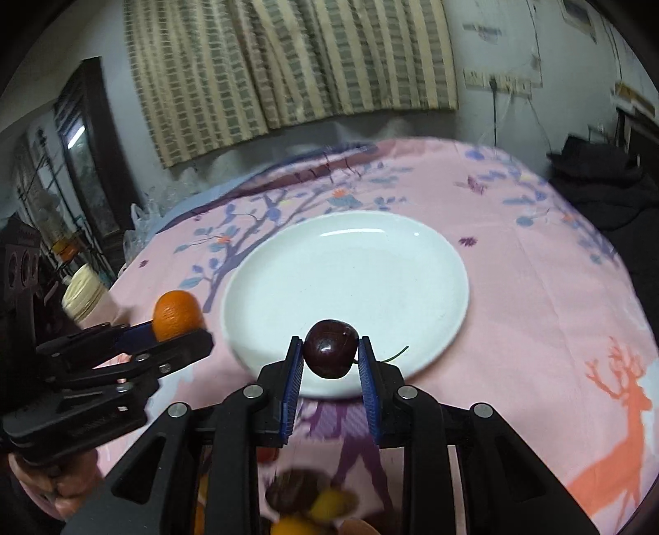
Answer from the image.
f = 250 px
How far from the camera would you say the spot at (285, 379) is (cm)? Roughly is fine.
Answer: About 9cm from the camera.
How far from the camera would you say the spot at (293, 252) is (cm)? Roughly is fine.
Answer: About 33cm from the camera.
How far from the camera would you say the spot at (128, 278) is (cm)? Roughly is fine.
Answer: About 41cm from the camera.
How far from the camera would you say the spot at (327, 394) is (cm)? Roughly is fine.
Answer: About 16cm from the camera.
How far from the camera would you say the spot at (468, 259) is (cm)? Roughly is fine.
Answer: About 27cm from the camera.
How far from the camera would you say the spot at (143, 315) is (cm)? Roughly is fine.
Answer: About 32cm from the camera.
